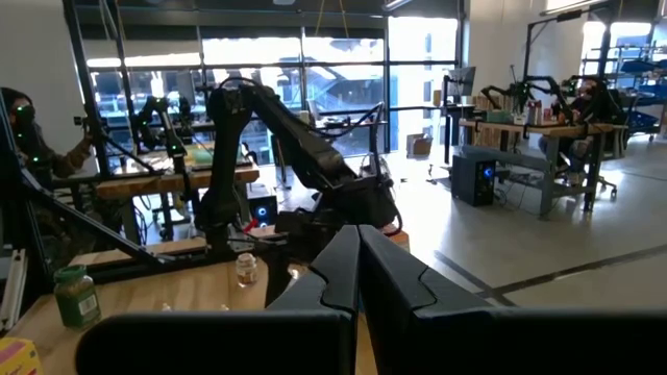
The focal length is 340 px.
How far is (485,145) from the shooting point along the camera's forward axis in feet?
12.17

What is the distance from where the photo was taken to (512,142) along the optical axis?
3.50 meters

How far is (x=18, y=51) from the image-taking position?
296.6 cm

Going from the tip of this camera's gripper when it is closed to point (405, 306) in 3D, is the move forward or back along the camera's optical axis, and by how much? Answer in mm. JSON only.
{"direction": "back", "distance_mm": 45}

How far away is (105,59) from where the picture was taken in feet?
11.40

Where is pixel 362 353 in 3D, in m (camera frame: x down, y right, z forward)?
(0.252, 0.045, 0.511)

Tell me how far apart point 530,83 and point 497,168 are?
0.87 m

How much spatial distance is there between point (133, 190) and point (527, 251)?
260.9 cm

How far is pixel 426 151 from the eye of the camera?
4.89 m

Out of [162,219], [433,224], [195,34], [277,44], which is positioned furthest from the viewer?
[277,44]

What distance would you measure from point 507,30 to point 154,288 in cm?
421.3

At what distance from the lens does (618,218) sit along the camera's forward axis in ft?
10.03

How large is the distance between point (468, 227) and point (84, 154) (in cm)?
284.6

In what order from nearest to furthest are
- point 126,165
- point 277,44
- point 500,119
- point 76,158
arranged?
point 76,158 < point 126,165 < point 500,119 < point 277,44

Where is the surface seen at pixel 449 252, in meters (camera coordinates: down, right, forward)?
(0.499, 0.889, 2.564)

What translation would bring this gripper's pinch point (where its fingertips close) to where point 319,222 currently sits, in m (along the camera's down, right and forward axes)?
(0.030, -0.028, 0.355)

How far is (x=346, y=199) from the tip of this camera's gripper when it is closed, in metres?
0.40

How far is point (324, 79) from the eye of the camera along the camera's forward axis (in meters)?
4.26

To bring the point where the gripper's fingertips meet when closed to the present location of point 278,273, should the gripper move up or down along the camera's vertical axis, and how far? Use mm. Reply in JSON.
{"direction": "down", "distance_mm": 108}

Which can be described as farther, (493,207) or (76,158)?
(493,207)

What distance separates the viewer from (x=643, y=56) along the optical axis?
4.28 m

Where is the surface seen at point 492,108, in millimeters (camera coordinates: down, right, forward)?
(-833, 1714, 3616)

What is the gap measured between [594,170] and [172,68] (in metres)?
4.50

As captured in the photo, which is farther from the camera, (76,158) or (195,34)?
(195,34)

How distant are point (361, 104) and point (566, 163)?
2.40 metres

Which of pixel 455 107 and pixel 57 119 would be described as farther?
pixel 455 107

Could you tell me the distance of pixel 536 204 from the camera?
10.791 ft
